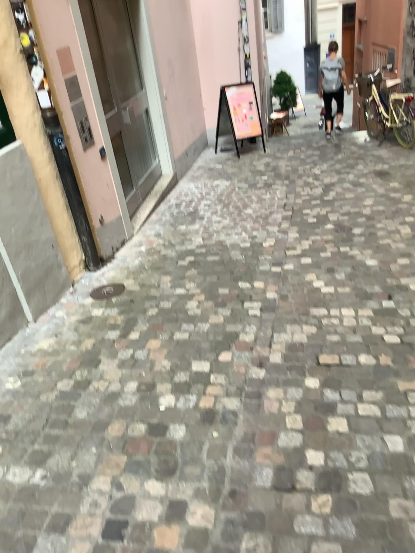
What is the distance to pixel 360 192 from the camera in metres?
4.99

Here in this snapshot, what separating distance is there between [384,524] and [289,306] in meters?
1.50

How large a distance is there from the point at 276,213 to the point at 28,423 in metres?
3.28

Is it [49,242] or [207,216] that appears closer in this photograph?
[49,242]

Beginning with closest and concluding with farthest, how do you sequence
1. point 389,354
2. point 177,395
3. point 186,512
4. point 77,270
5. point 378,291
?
point 186,512 < point 177,395 < point 389,354 < point 378,291 < point 77,270

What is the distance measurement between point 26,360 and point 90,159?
192 cm

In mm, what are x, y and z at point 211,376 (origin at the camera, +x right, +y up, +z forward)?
(27, -533, 2314)

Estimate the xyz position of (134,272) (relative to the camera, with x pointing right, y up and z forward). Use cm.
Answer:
(-57, -1, 363)

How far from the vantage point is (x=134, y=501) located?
1.66 meters

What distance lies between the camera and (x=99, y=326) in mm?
2859

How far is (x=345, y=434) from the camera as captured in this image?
6.15 ft

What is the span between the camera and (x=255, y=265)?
352cm

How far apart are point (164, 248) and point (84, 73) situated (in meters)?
1.56

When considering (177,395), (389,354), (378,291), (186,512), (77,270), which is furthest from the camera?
(77,270)

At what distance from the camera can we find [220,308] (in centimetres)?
294

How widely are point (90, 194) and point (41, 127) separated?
2.52 ft

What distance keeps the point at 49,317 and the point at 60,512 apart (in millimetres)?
1600

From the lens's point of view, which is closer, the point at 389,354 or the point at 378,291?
the point at 389,354

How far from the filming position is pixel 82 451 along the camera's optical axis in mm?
1891

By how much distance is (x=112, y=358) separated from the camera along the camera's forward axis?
2.52 metres

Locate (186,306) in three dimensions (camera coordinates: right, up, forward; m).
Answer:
(-0.14, -0.24, 3.00)

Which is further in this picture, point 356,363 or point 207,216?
point 207,216

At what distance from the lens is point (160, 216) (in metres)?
4.99
